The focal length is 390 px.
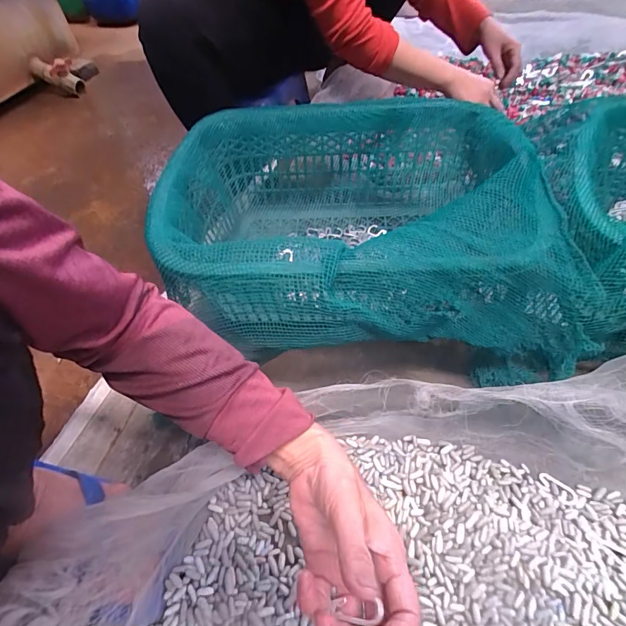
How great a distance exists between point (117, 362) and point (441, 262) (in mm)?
309

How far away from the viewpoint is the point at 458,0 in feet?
2.988

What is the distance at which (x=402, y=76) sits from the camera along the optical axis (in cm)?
74.4

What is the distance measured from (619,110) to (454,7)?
0.564 meters

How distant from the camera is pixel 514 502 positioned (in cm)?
38.5

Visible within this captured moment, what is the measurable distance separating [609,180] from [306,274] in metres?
0.575

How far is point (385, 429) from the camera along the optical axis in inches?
17.72

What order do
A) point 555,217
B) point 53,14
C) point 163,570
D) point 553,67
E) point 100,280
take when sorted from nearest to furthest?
point 100,280 → point 163,570 → point 555,217 → point 553,67 → point 53,14

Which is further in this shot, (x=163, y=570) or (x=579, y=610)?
(x=163, y=570)

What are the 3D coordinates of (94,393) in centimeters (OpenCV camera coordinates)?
(-28.8, 10.7, 51.8)

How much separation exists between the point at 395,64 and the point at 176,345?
0.676 m

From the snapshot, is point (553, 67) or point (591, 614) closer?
point (591, 614)

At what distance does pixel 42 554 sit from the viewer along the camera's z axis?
1.042 ft

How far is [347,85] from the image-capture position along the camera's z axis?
86.5cm

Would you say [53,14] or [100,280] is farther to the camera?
[53,14]

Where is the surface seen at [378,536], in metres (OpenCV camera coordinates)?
(0.044, 0.150, 0.263)

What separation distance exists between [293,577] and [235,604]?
56 mm

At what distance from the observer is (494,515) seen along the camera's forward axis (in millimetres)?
368

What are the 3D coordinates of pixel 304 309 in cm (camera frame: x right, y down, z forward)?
(-0.9, -0.3, 42.8)

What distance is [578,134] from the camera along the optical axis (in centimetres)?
61.2

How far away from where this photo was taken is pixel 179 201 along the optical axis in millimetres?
498

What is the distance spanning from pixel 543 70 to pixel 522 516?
1.082 m

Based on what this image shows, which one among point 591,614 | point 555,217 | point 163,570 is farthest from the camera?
point 555,217
